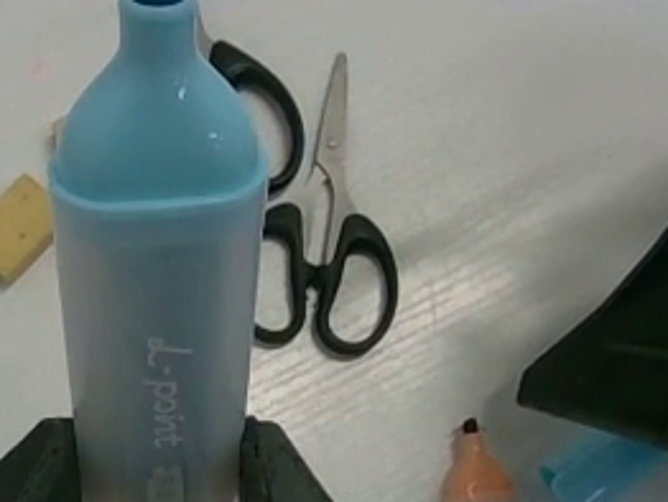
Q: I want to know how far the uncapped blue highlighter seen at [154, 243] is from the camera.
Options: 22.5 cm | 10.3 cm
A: 10.3 cm
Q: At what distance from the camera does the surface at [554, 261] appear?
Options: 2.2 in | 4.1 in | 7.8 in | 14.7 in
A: 14.7 in
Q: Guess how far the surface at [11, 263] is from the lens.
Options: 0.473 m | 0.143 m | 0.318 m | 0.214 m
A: 0.318 m
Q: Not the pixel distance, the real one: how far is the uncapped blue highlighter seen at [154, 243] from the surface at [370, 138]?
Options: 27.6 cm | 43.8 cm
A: 27.6 cm
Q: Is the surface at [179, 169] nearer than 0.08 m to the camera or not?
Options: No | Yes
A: No
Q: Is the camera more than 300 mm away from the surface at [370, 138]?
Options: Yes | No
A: Yes
